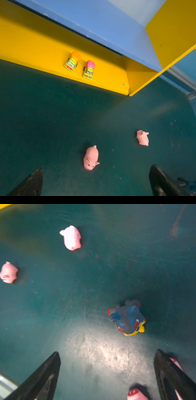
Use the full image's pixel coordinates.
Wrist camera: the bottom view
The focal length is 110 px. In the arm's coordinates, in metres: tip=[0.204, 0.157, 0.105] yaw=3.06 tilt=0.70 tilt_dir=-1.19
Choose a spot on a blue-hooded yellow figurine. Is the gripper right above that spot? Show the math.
Blue-hooded yellow figurine: at (128, 318)
Spot straight below the gripper: (122, 334)
Offset right in the image ≈ 0.018 m
Offset up in the image ≈ 0.029 m
Image right, in the arm's axes = (cos(yaw), sin(yaw)) = (cos(3.06), sin(3.06)) = (-0.997, 0.082)
Image up, in the arm's axes = (-sin(yaw), cos(yaw)) = (-0.082, -0.997)
Move = offset right × image right + offset up × image up = 0.018 × (-0.997, 0.082) + 0.029 × (-0.082, -0.997) = (-0.020, -0.027) m
Goal = tip + move = (0.204, 0.157) + (-0.020, -0.027) = (0.184, 0.130) m
Distance to move = √((-0.020)² + (-0.027)²) = 0.034 m
Lined up (within 0.02 m)? 0.034 ≥ 0.02, so no
